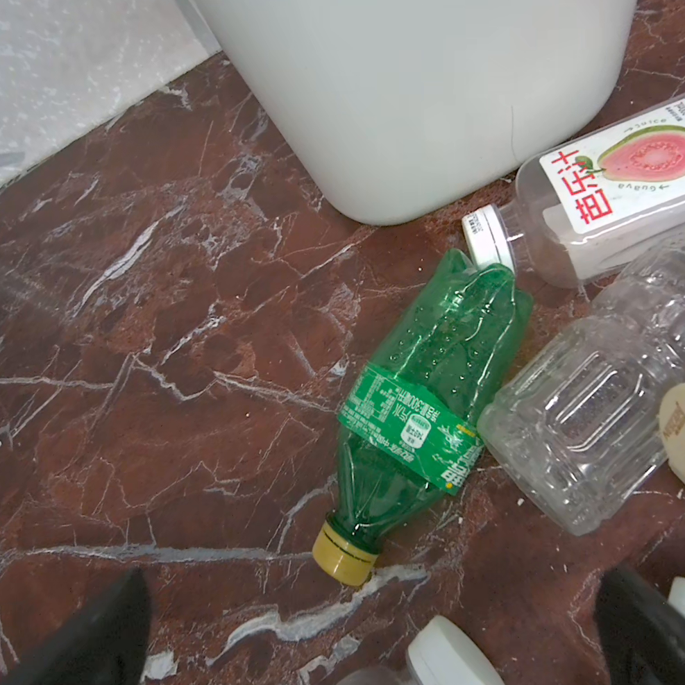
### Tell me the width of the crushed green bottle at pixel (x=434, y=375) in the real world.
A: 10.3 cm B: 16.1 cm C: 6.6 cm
C

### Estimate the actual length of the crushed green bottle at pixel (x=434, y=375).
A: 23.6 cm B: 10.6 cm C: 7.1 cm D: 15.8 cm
D

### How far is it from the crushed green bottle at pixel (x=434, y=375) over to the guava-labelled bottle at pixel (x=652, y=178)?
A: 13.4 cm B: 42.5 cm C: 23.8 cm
A

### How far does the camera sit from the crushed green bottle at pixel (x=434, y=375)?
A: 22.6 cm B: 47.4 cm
A

